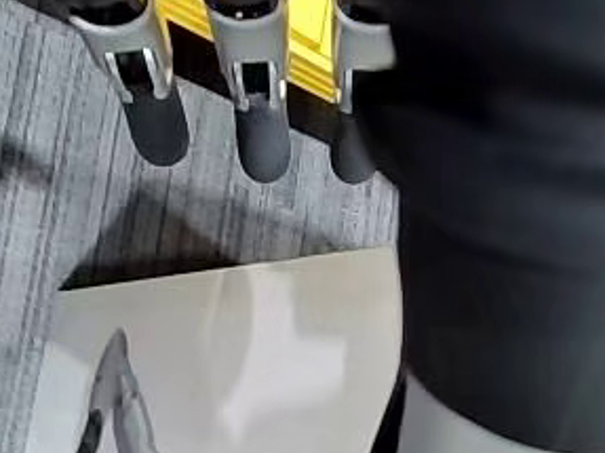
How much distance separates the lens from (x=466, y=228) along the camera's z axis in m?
0.061

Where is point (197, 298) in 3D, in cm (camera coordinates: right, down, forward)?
(-5.8, 4.0, 35.8)

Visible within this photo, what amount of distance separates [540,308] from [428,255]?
0.013 m

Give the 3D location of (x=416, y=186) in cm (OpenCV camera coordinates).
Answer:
(1.2, -0.4, 6.6)

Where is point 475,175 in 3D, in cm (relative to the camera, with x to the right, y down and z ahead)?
(1.6, -0.5, 6.0)

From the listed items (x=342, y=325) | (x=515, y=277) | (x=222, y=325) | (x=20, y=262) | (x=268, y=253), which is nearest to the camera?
(x=515, y=277)

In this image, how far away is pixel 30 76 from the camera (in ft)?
2.080

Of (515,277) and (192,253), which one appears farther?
(192,253)

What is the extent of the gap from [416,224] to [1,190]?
1.975ft

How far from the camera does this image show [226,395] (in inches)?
11.90

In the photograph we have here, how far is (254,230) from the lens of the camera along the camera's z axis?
29.18 inches

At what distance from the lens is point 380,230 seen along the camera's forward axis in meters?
0.852

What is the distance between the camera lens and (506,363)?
0.212ft

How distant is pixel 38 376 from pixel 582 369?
1.989ft

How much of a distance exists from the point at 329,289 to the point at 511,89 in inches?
8.20

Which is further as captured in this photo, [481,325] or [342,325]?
[342,325]

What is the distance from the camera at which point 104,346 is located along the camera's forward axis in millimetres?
469

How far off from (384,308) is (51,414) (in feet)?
1.349

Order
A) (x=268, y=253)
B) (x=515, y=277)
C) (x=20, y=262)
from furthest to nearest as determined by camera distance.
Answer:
(x=268, y=253) > (x=20, y=262) > (x=515, y=277)

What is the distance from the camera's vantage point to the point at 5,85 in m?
0.620

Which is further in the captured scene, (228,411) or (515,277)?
(228,411)

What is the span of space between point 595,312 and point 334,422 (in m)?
0.188

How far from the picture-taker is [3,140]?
61.1cm
